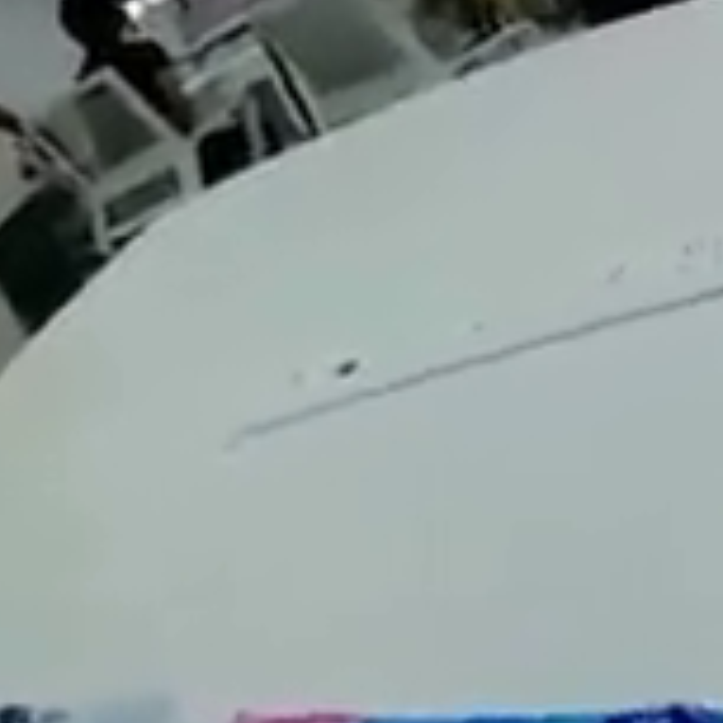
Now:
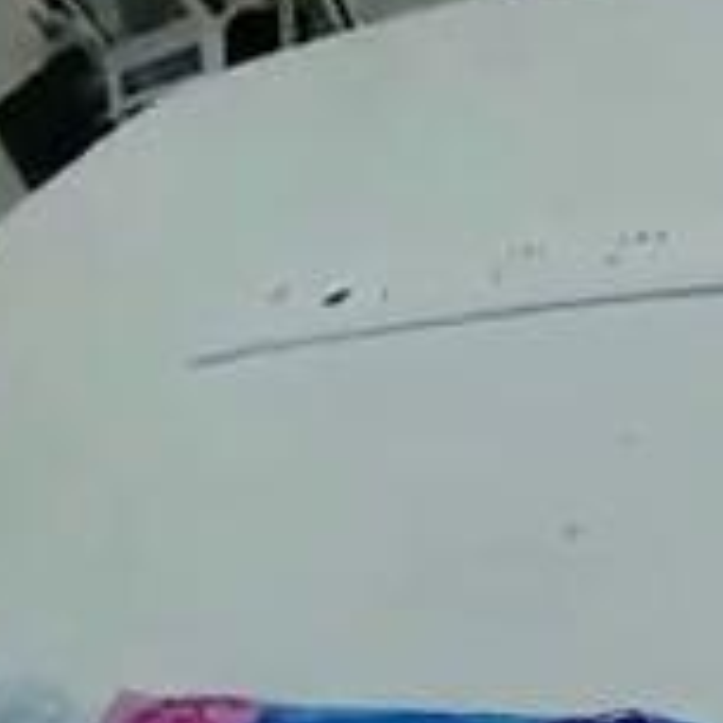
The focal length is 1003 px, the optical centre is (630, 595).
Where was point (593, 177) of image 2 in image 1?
[560, 231]
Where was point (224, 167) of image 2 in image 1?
[225, 274]
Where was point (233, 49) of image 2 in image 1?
[209, 168]
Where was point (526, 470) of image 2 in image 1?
[531, 475]
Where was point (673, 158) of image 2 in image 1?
[628, 203]
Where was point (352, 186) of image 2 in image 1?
[347, 273]
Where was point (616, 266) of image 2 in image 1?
[589, 302]
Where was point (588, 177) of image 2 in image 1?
[556, 232]
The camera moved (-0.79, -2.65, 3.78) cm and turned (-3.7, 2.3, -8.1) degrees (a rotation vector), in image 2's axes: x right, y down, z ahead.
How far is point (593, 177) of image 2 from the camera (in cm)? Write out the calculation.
Match in image 1: (560, 231)
Lens distortion: too large to triangulate
Depth ≈ 37.6 cm
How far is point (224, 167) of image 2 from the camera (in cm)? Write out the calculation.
Match in image 1: (225, 274)
Lens distortion: too large to triangulate
Depth ≈ 55.0 cm
